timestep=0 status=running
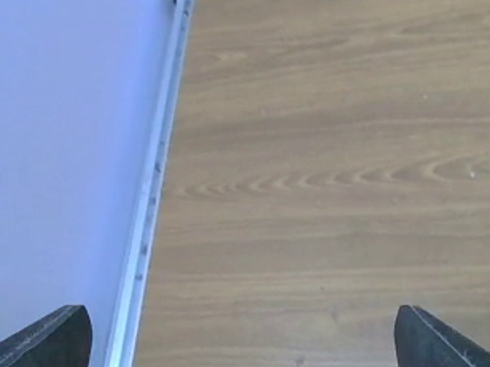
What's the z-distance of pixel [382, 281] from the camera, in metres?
0.504 m
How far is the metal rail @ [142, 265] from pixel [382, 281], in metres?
0.224 m
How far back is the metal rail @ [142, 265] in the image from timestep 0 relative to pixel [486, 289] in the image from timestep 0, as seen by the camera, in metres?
0.107 m
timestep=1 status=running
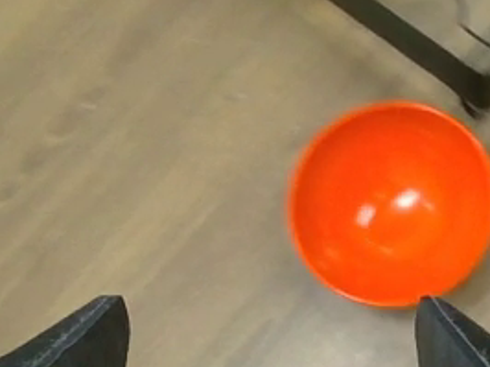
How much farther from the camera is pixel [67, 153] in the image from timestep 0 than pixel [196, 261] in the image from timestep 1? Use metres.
0.076 m
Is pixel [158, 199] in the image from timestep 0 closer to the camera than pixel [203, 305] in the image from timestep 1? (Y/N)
N
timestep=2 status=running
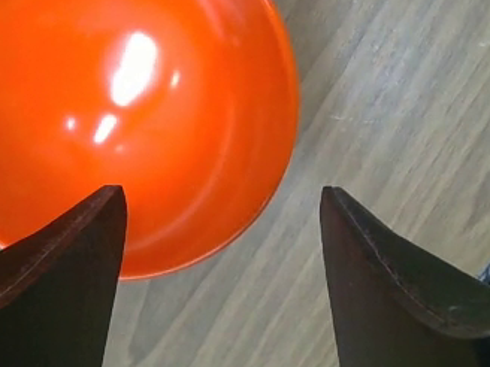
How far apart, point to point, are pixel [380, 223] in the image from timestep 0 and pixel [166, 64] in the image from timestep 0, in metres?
0.319 m
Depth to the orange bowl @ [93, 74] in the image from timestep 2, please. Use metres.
0.195 m
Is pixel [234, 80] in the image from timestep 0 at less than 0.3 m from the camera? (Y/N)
N
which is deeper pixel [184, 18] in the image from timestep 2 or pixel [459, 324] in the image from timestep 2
pixel [184, 18] in the image from timestep 2
